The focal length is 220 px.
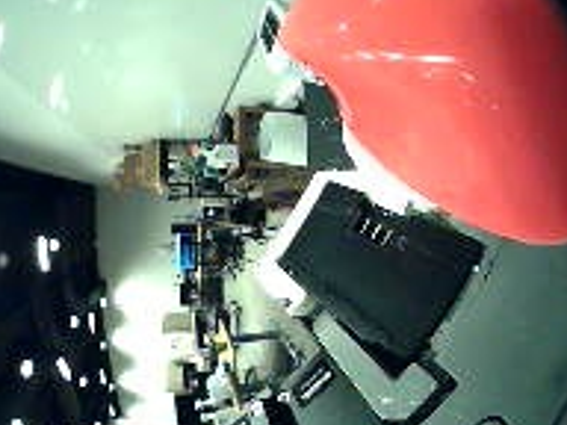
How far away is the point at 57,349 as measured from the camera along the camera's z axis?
2486 mm

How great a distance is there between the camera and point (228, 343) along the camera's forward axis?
2.222 m

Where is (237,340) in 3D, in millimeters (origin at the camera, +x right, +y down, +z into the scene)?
(-463, 1507, 2366)

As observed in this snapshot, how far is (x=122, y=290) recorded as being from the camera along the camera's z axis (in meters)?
5.069

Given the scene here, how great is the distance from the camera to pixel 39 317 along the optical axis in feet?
7.560

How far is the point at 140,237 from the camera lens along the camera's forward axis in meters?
5.443

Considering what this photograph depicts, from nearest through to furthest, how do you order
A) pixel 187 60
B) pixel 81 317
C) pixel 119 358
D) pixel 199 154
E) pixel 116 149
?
pixel 187 60 < pixel 199 154 < pixel 116 149 < pixel 81 317 < pixel 119 358

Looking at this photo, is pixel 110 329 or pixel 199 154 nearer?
pixel 199 154

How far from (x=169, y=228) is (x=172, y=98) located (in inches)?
204.14

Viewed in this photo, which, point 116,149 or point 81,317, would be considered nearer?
point 116,149

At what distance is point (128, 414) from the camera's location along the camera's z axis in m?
4.272

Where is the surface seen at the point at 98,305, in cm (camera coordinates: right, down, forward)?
(-513.3, 274.6, 466.6)

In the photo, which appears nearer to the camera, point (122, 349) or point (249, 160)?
point (249, 160)

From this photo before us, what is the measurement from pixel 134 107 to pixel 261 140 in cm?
96.8

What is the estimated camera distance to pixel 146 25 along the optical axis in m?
0.627

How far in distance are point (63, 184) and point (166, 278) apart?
3802 mm

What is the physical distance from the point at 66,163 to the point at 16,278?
2.333 m

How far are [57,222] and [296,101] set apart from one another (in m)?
5.546

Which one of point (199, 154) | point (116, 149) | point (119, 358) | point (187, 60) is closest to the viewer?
point (187, 60)

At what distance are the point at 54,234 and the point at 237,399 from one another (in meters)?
5.125

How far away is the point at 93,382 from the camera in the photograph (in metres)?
3.502

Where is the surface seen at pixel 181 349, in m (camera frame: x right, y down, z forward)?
(-2.615, 3.873, 5.138)

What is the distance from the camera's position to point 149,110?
1390 mm
